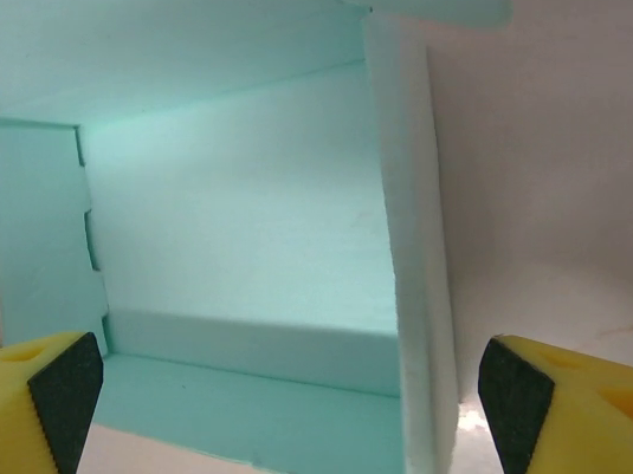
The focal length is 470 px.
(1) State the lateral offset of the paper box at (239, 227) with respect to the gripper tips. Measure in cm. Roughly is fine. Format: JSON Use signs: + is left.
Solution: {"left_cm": 2}
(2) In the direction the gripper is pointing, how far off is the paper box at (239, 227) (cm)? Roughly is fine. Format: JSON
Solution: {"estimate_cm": 7}
